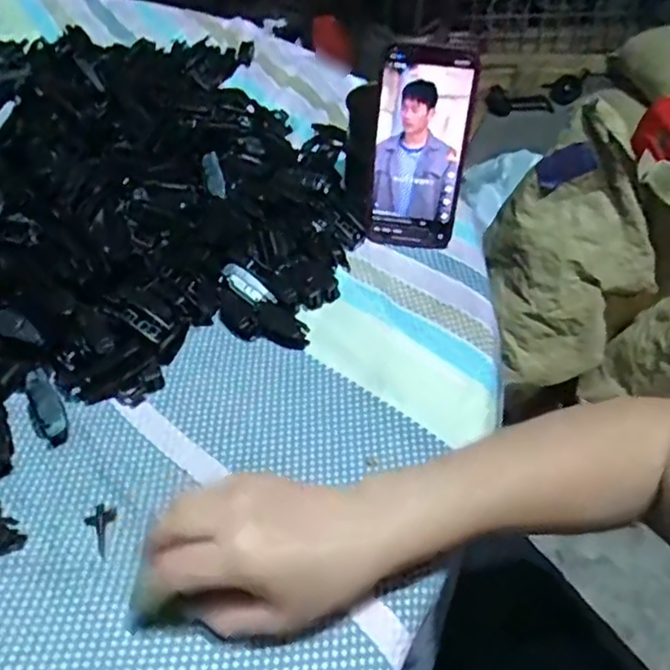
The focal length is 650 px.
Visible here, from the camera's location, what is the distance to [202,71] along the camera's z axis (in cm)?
74.0

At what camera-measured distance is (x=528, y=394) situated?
137.4 centimetres

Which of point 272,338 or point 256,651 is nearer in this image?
point 256,651

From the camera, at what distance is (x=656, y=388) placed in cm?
115.5

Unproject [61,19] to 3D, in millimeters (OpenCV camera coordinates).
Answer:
(-374, -432, 890)

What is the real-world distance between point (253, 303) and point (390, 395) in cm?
12.8

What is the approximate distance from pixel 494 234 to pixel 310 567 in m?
1.008

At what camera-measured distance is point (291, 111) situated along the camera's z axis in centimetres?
72.8

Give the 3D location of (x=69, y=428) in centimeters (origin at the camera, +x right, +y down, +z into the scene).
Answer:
(-17.5, 6.1, 42.7)

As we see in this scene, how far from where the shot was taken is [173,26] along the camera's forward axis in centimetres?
88.9

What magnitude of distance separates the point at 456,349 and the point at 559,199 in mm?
740

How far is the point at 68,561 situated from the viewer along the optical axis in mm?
370

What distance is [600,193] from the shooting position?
1087mm

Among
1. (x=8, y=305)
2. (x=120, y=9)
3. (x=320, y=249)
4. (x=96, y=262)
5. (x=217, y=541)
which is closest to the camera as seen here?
(x=217, y=541)

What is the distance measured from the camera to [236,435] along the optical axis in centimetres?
43.3

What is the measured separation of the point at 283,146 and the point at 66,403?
325mm

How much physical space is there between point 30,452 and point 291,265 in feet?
0.768

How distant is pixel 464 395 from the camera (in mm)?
459

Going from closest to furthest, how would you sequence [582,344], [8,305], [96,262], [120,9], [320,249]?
[8,305] < [96,262] < [320,249] < [120,9] < [582,344]

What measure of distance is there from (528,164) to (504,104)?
86.6 cm

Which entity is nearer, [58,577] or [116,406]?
[58,577]

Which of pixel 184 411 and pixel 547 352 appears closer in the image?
pixel 184 411

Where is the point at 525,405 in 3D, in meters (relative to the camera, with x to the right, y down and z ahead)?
(0.410, 0.151, 1.398)
